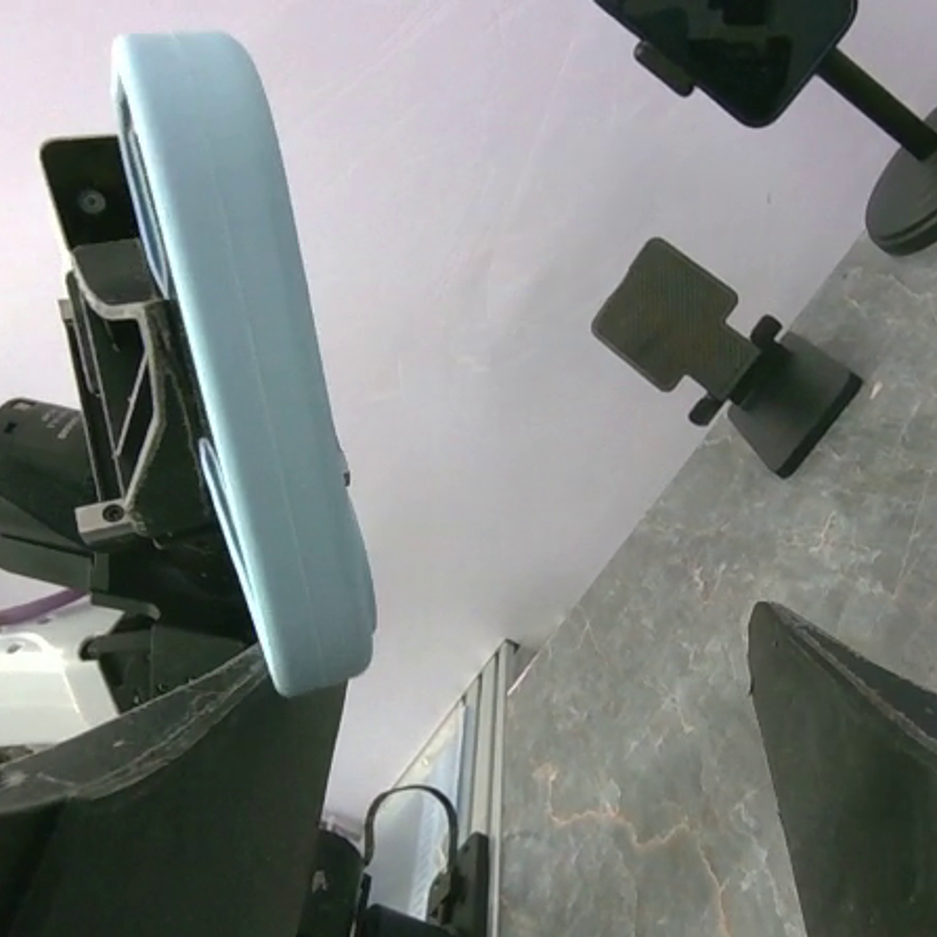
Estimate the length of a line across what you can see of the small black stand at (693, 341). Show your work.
Physical size ≈ 14.3 cm
Edge pixels: (619, 290), (824, 432)
Size in the image = √((824 - 619)² + (432 - 290)²) = 249 px
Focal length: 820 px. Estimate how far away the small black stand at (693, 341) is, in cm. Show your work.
Depth = focal length × physical size / size in the image = 820 × 14.3 / 249 = 47.1 cm
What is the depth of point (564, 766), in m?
0.525
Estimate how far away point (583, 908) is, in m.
0.424
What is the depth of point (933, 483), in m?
0.352
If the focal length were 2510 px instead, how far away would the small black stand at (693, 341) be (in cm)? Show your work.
Depth = focal length × physical size / size in the image = 2510 × 14.3 / 249 = 144.1 cm
